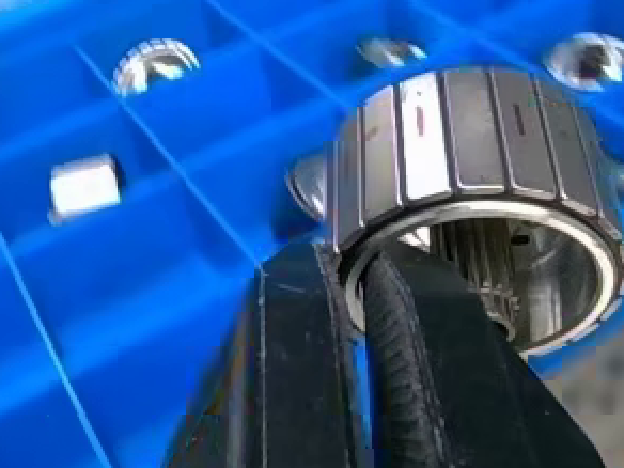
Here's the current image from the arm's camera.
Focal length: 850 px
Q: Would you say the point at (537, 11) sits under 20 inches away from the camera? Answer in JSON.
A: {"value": true}
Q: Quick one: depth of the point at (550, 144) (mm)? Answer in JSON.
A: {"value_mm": 104}
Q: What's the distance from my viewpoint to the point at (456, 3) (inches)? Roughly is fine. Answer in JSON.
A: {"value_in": 13}
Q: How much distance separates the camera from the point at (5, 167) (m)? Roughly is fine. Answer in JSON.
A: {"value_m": 0.27}
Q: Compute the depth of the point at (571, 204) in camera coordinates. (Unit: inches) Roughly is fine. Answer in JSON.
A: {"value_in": 4}
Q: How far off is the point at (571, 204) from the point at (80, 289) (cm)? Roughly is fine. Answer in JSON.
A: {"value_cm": 18}
